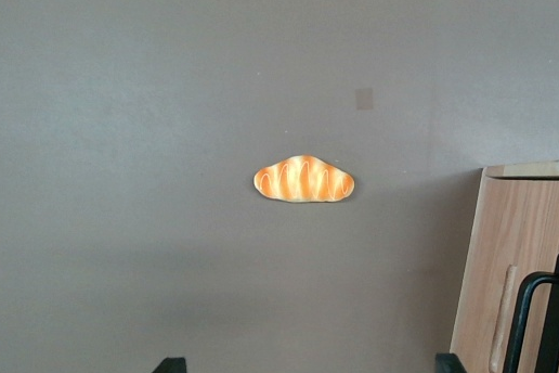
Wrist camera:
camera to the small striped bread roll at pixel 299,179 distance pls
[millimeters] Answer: Close to 560 millimeters.
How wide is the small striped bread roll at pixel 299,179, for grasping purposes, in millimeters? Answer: Roughly 61 millimeters.
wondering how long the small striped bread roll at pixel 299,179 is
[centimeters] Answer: I'd put the small striped bread roll at pixel 299,179 at 13.2 centimeters.
